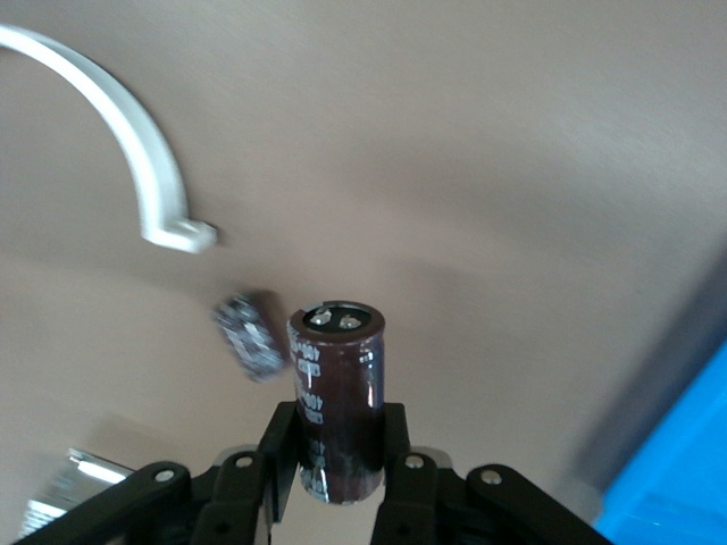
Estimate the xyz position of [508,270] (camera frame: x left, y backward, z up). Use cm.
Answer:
(-8.3, -25.8, 0.4)

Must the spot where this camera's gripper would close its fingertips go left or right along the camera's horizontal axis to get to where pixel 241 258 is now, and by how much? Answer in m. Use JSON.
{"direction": "left", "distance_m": 0.063}

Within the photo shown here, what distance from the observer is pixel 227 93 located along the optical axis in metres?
0.22

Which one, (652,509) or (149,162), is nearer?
(149,162)

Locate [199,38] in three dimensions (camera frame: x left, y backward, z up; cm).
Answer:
(8.2, -21.3, 11.7)

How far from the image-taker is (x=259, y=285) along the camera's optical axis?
0.26 m

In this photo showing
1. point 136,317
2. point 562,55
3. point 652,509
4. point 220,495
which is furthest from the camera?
point 652,509

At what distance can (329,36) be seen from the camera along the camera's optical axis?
212 millimetres

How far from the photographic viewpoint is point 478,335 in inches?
10.84

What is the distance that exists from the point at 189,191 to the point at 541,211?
196mm

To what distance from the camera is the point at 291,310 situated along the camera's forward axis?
27.1cm

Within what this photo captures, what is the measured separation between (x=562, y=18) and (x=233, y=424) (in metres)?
0.31

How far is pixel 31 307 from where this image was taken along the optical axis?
272 mm

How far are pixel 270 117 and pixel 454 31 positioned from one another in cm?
10.0

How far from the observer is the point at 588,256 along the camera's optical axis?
0.833ft

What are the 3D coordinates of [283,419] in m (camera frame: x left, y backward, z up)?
(0.028, -0.146, -0.047)

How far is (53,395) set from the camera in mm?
298

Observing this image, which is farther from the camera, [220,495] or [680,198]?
[680,198]

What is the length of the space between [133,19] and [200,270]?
131 mm

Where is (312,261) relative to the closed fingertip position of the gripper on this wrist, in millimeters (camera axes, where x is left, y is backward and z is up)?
(21, -94, 71)

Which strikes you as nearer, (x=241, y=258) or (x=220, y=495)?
(x=220, y=495)

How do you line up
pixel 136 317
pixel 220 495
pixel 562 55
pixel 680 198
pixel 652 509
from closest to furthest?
pixel 220 495, pixel 562 55, pixel 680 198, pixel 136 317, pixel 652 509

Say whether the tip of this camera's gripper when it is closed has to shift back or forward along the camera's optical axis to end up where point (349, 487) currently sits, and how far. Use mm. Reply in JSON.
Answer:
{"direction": "back", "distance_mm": 22}

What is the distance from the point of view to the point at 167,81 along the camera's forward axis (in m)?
0.22

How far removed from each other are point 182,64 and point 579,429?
13.02 inches

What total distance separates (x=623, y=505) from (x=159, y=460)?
0.32 metres

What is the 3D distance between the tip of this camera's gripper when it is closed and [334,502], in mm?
24
